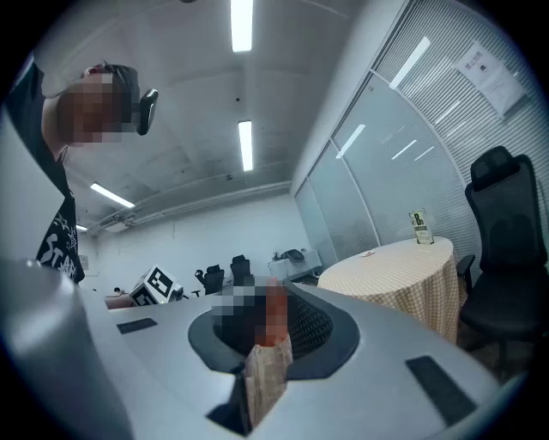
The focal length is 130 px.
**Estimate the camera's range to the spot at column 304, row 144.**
2.49 m

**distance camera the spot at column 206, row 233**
3.48 m

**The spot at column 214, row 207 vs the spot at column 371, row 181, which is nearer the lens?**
the spot at column 371, row 181

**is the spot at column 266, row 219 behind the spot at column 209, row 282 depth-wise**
yes

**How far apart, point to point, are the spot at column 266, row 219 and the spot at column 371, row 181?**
2.89 m

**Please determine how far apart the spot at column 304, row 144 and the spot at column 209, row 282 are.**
3.68 m

